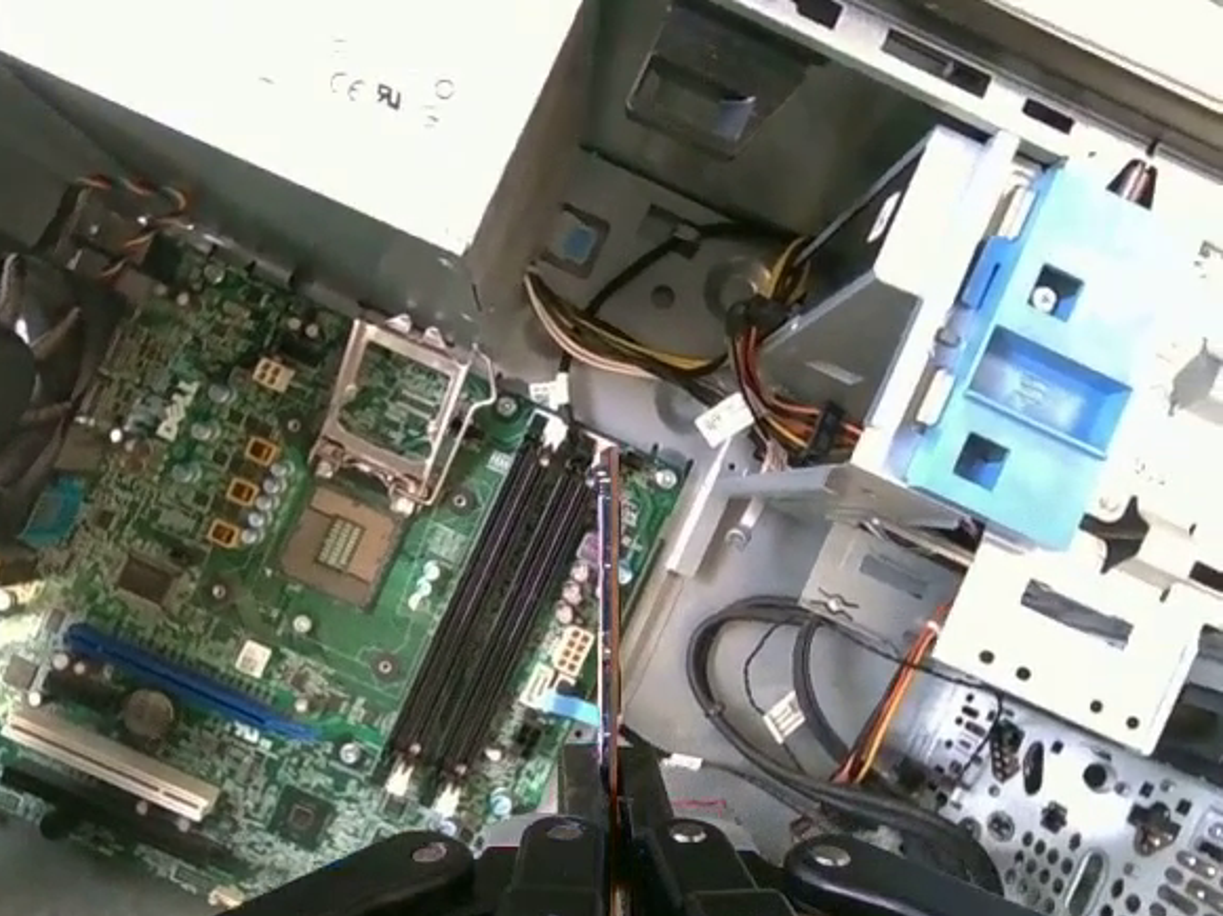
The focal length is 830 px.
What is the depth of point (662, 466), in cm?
34.5
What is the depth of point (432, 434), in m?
0.33
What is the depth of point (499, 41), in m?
0.20
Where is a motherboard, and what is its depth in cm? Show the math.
Location: (299, 636)
Edge pixels: (192, 889), (415, 332)
Size in pixels = sqrt((415 - 192)^2 + (889 - 332)^2) = 600 px
Physical size ≈ 24.6 cm
Distance = focal length * physical size / size in pixels = 830 * 24.6 / 600 = 34.0 cm
